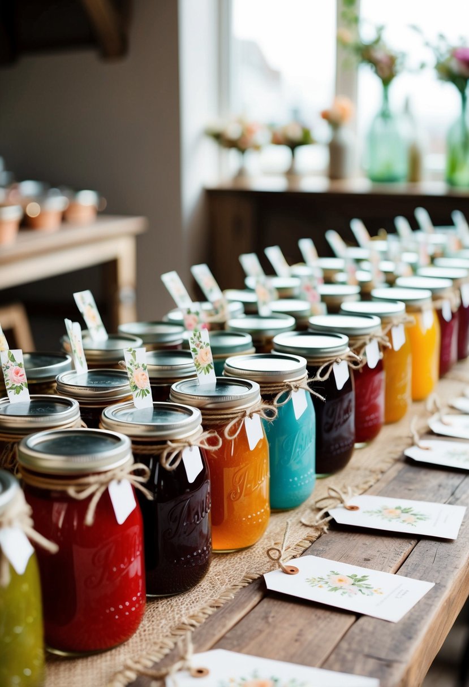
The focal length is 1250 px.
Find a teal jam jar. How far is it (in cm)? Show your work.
Position in the image: (285, 425)
Edge pixels: (269, 353), (300, 502)
Size in the image = sqrt((300 - 269)**2 + (502 - 353)**2) = 152 px
Real size ~ 12.7 cm
Depth = focal length * real size / size in the image = 1250 * 12.7 / 152 = 104.4 cm
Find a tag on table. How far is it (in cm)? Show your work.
Position in the image: (351, 587)
Edge pixels: (264, 575), (420, 598)
Size in the image = sqrt((420 - 264)**2 + (598 - 575)**2) = 158 px
Real size ~ 11.5 cm
Depth = focal length * real size / size in the image = 1250 * 11.5 / 158 = 91.0 cm
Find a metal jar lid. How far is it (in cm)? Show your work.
Position in the image: (74, 452)
Edge pixels: (18, 453), (130, 449)
Size in the image = sqrt((130 - 18)**2 + (453 - 449)**2) = 112 px
Real size ~ 7.4 cm
Depth = focal length * real size / size in the image = 1250 * 7.4 / 112 = 82.6 cm
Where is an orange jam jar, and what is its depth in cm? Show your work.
Position in the image: (233, 458)
Edge pixels: (219, 377), (246, 546)
Size in the image = sqrt((246 - 219)**2 + (546 - 377)**2) = 171 px
Real size ~ 13.1 cm
Depth = focal length * real size / size in the image = 1250 * 13.1 / 171 = 95.8 cm
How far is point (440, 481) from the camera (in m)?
1.15
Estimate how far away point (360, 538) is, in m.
1.01
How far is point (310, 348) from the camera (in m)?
1.11
